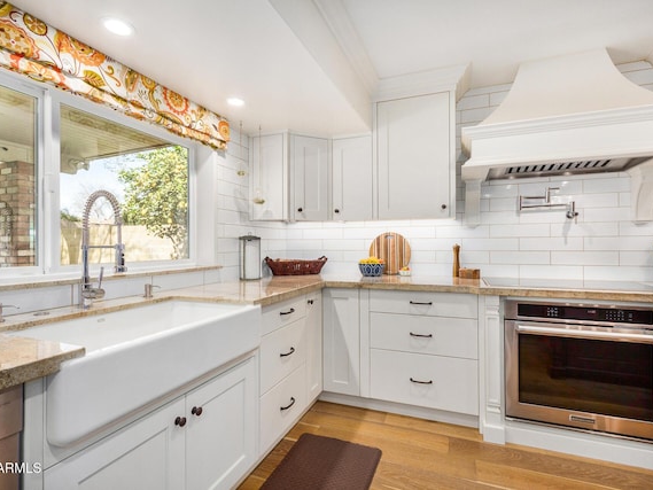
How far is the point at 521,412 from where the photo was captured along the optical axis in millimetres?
2025

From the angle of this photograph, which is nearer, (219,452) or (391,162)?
(219,452)

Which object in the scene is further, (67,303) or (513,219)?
(513,219)

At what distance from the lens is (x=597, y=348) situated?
6.20ft

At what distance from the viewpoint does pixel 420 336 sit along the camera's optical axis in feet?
7.43

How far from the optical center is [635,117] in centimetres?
193

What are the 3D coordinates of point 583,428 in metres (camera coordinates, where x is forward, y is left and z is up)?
(1.93, -1.41, -1.01)

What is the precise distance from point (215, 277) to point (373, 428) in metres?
1.45

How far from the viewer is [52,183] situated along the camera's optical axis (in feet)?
5.28

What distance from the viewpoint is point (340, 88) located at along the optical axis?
6.87ft

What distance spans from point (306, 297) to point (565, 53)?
90.6 inches

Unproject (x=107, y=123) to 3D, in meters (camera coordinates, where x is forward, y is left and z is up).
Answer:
(1.94, 1.20, 0.67)

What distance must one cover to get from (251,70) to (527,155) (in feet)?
5.47

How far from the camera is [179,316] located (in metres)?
1.86

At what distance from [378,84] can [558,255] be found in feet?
6.01

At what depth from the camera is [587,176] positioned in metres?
2.47

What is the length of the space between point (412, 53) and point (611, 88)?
3.92ft

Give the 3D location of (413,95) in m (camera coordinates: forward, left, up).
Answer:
(2.64, -0.65, 1.12)

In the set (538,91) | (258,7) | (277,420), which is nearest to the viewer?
(258,7)

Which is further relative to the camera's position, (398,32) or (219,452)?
(398,32)

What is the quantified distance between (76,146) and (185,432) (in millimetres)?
1479

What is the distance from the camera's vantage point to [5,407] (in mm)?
751

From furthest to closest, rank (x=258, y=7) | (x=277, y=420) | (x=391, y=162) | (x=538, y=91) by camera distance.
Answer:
(x=391, y=162)
(x=538, y=91)
(x=277, y=420)
(x=258, y=7)
